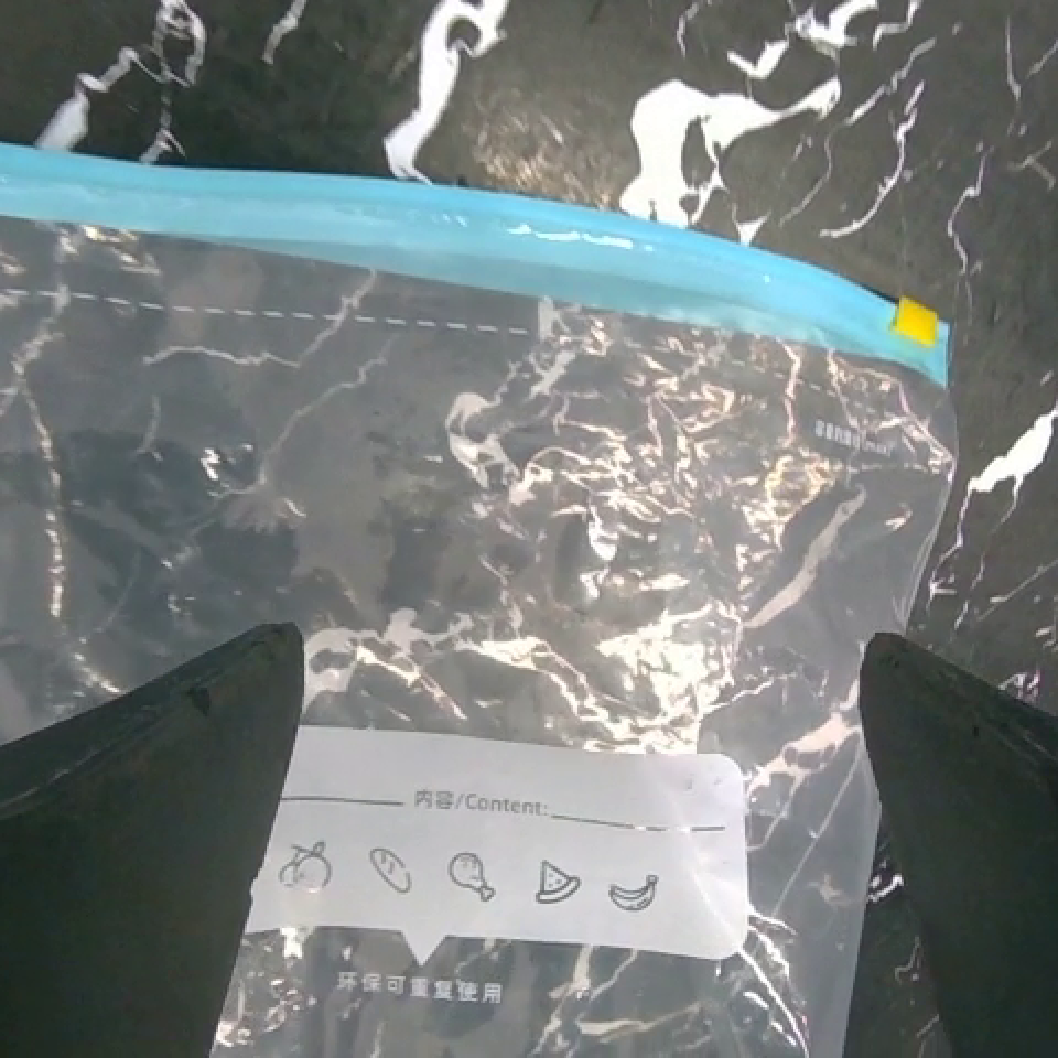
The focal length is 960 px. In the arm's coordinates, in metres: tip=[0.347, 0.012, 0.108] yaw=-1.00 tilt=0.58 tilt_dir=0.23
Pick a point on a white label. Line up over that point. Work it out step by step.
White label: pixel (448, 836)
Going straight down, the gripper lands at: (501, 489)
Error right in the image ≈ -0.018 m
Error up in the image ≈ -0.102 m
Image right, in the arm's axes = (cos(yaw), sin(yaw)) = (cos(-1.00), sin(-1.00)) = (0.540, -0.841)
Image up, in the arm's axes = (-sin(yaw), cos(yaw)) = (0.841, 0.540)
Move = error right * image right + error up * image up = -0.018 * (0.540, -0.841) + (-0.102) * (0.841, 0.540) = (-0.096, -0.040) m
New position = tip + move = (0.347, 0.012) + (-0.096, -0.040) = (0.251, -0.028) m
Distance to move = sqrt((-0.096)^2 + (-0.040)^2) = 0.104 m
Lined up to begin with (within 0.02 m)? 0.104 >= 0.02, so no
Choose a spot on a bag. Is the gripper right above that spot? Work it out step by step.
Bag: pixel (144, 408)
Going straight down, the gripper lands at: (501, 489)
Error right in the image ≈ -0.079 m
Error up in the image ≈ 0.022 m
Image right, in the arm's axes = (cos(yaw), sin(yaw)) = (cos(-1.00), sin(-1.00)) = (0.540, -0.841)
Image up, in the arm's axes = (-sin(yaw), cos(yaw)) = (0.841, 0.540)
Move = error right * image right + error up * image up = -0.079 * (0.540, -0.841) + 0.022 * (0.841, 0.540) = (-0.024, 0.078) m
New position = tip + move = (0.347, 0.012) + (-0.024, 0.078) = (0.323, 0.090) m
Distance to move = sqrt((-0.024)^2 + 0.078^2) = 0.082 m
Lined up (within 0.02 m)? 0.082 >= 0.02, so no
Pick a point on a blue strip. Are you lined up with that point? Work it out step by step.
Blue strip: pixel (514, 243)
Going straight down, the gripper lands at: (501, 489)
Error right in the image ≈ 0.003 m
Error up in the image ≈ 0.057 m
Image right, in the arm's axes = (cos(yaw), sin(yaw)) = (cos(-1.00), sin(-1.00)) = (0.540, -0.841)
Image up, in the arm's axes = (-sin(yaw), cos(yaw)) = (0.841, 0.540)
Move = error right * image right + error up * image up = 0.003 * (0.540, -0.841) + 0.057 * (0.841, 0.540) = (0.050, 0.028) m
New position = tip + move = (0.347, 0.012) + (0.050, 0.028) = (0.397, 0.040) m
Distance to move = sqrt(0.050^2 + 0.028^2) = 0.057 m
Lined up (within 0.02 m)? 0.057 >= 0.02, so no
